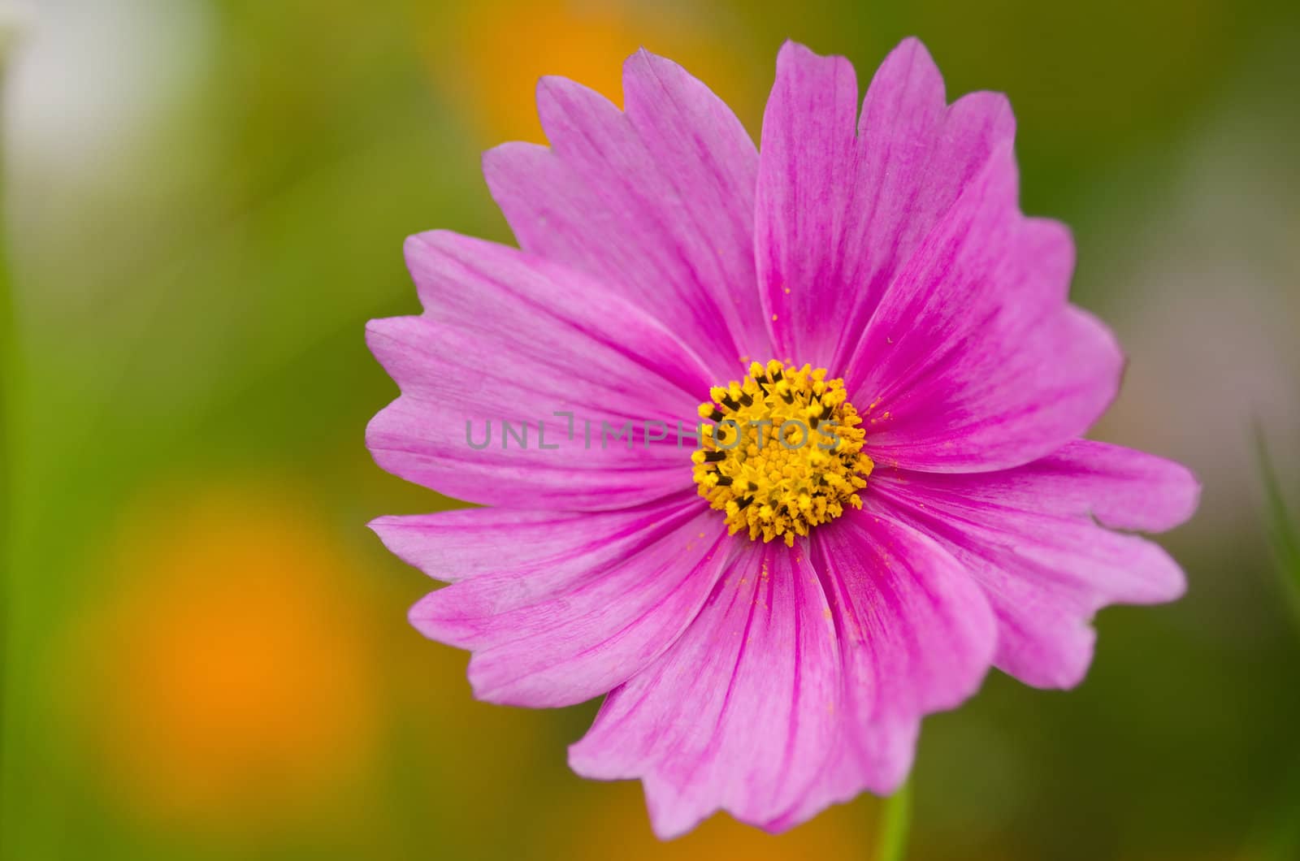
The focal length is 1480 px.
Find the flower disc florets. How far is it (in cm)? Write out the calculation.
Pixel: (780, 452)
Edge pixels: (757, 538), (805, 365)
Apparent size = sqrt((805 - 757)^2 + (538 - 365)^2) = 180 px
Physical size ≈ 1.6 cm
Depth = focal length * physical size / apparent size = 1480 * 1.6 / 180 = 13.2 cm
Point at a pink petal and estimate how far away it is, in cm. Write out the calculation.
Pixel: (530, 378)
Edge pixels: (370, 326), (692, 441)
Apparent size = sqrt((692 - 370)^2 + (441 - 326)^2) = 342 px
Physical size ≈ 2.9 cm
Depth = focal length * physical size / apparent size = 1480 * 2.9 / 342 = 12.5 cm
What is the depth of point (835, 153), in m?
0.12
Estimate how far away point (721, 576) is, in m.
0.13
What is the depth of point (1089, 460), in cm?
11.0
